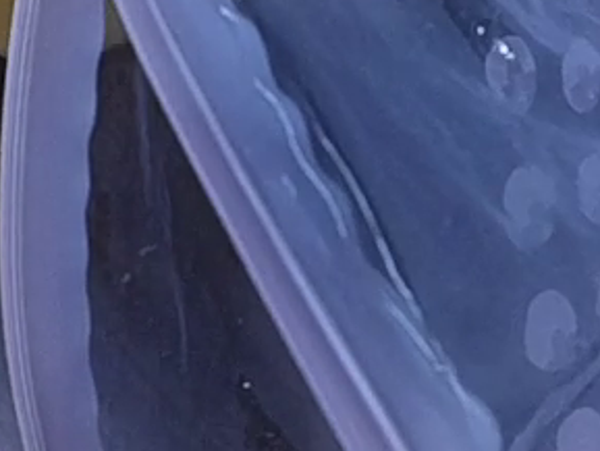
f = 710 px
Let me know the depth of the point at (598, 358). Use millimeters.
Approximately 258 mm
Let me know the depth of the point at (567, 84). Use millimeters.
Approximately 298 mm
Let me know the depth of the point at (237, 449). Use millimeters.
Approximately 272 mm
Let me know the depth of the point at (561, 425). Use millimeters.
Approximately 250 mm
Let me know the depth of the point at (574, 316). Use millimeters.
Approximately 261 mm
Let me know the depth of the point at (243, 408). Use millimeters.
Approximately 276 mm
